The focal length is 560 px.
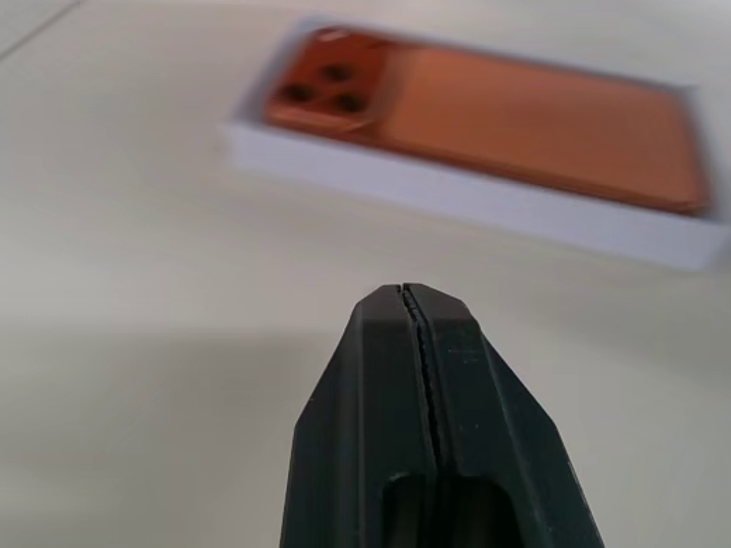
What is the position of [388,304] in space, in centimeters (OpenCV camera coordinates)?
(0.4, 0.5, 8.7)

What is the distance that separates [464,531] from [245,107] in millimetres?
140

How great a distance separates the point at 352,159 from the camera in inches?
6.23

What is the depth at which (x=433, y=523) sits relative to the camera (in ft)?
0.203

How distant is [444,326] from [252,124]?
4.36 inches

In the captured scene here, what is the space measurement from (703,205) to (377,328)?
0.121 metres

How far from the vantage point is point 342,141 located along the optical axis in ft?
0.520

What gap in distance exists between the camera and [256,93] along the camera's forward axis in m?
0.170

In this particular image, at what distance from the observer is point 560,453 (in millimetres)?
65

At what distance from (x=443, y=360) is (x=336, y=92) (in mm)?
121

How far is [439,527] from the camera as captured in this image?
0.062m

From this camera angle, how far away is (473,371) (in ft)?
0.227

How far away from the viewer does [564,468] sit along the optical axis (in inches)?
2.47

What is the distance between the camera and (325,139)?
15.9 centimetres

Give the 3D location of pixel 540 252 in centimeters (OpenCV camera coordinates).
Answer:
(4.8, -0.6, 15.4)

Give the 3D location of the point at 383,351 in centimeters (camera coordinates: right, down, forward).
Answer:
(0.2, 1.0, 7.2)
